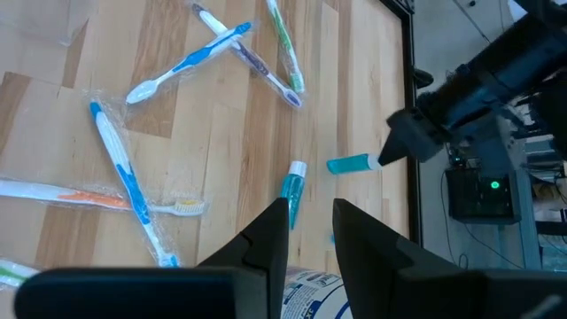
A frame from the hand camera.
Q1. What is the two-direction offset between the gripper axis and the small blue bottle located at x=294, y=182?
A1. Right 0.2 inches, then down 4.1 inches.

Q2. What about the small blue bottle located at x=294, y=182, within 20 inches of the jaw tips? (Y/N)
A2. Y.

